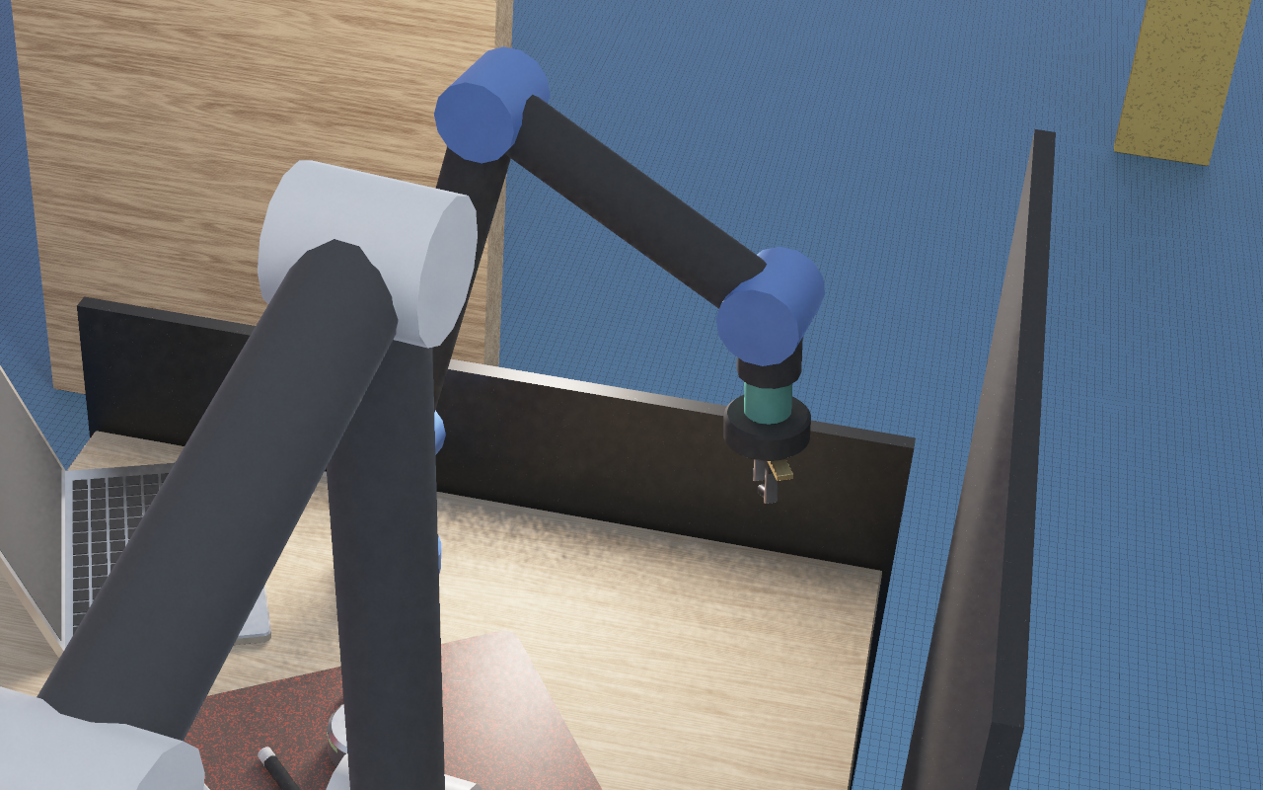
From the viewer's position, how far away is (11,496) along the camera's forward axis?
2030 millimetres

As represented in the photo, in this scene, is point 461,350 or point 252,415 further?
point 461,350

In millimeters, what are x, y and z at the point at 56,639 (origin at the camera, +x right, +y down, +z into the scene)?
(-567, 241, 2003)

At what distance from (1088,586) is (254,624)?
1.868 meters

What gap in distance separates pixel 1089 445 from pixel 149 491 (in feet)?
7.063

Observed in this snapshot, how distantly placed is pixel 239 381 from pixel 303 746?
0.823m

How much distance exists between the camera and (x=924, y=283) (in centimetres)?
432.2

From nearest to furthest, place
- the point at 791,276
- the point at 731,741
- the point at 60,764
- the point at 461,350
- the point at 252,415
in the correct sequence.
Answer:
the point at 60,764
the point at 252,415
the point at 791,276
the point at 731,741
the point at 461,350

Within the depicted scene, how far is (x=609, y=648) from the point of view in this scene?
209.3 centimetres

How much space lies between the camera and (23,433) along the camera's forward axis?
2150mm

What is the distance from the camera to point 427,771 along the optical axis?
161.9 cm

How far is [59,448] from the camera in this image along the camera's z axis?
3633 mm

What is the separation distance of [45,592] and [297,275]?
0.887 m

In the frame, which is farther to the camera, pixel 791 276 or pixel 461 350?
pixel 461 350

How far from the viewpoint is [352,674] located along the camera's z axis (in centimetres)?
154.2

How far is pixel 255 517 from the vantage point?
3.754 ft

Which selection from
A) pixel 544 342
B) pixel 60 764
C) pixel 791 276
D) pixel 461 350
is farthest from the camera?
pixel 544 342

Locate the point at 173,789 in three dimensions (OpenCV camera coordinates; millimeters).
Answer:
(-234, 201, 1038)

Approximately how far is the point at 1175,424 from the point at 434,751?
2.642 meters

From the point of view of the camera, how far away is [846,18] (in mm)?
5443

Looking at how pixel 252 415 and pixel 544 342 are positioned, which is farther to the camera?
pixel 544 342

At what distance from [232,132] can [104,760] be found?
2503mm

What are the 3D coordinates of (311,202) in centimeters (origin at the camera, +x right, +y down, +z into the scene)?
(-20.3, -12.2, 129.0)
